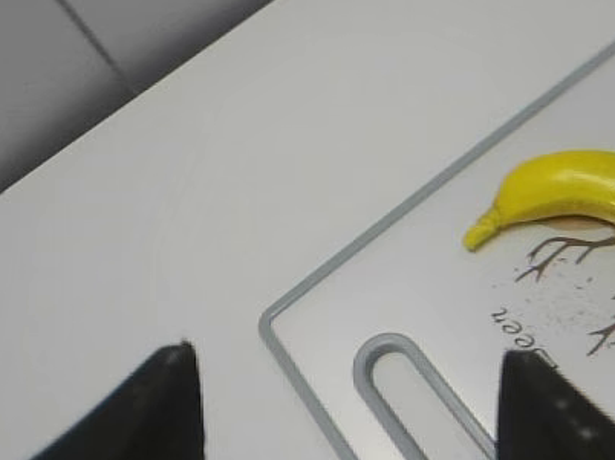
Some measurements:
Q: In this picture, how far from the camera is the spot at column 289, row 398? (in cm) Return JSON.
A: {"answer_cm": 42.4}
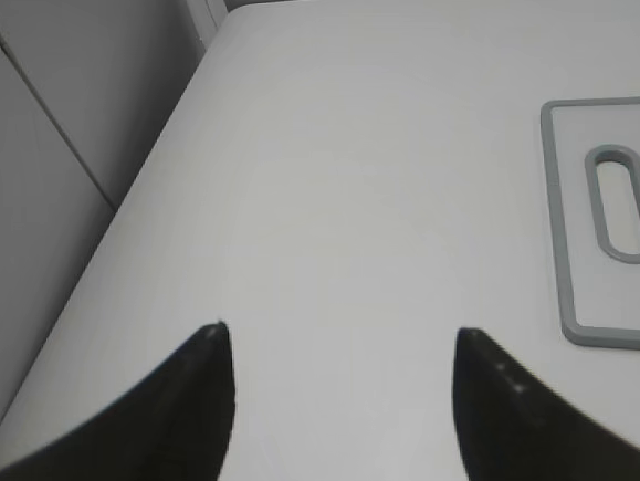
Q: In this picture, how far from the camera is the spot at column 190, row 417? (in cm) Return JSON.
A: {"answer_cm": 9.4}
